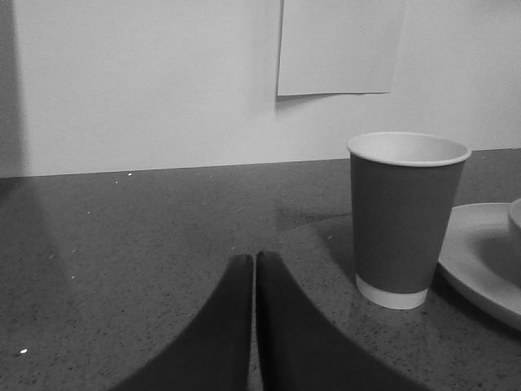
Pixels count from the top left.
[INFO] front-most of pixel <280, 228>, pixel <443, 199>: pixel <443, 199>
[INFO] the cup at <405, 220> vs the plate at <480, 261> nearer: the cup
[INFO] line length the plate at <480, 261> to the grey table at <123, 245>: 33.9 cm
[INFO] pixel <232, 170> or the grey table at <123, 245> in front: the grey table at <123, 245>
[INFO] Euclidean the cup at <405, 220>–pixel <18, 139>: 58.3 cm
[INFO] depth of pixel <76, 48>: 59.0 cm
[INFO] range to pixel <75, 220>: 45.5 cm
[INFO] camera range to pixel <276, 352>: 6.9 cm
